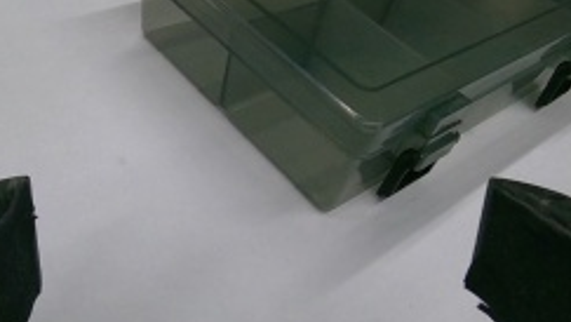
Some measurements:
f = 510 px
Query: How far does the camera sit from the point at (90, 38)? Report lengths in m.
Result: about 0.228 m
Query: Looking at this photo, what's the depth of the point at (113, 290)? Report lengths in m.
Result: about 0.147 m
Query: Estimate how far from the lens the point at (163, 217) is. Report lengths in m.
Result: about 0.170 m
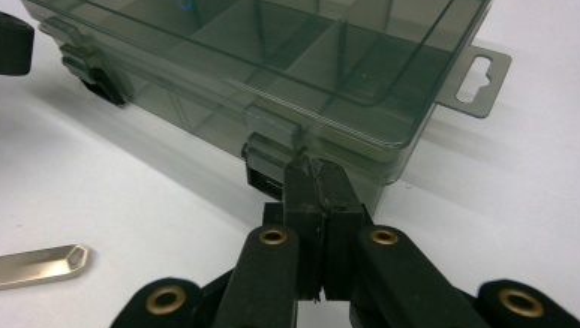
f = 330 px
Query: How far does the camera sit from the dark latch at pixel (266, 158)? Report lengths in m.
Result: about 0.116 m
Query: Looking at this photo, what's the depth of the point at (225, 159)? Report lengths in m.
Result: about 0.153 m
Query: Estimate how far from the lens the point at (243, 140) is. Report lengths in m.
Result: about 0.133 m
